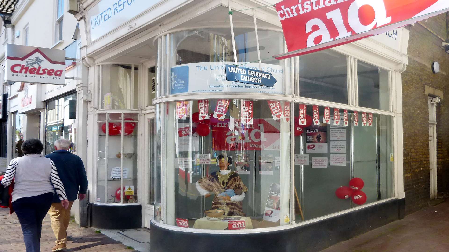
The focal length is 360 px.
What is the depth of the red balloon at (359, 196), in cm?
690.2
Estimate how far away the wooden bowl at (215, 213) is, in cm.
522.7
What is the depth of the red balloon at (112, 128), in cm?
714.5
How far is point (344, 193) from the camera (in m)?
6.78
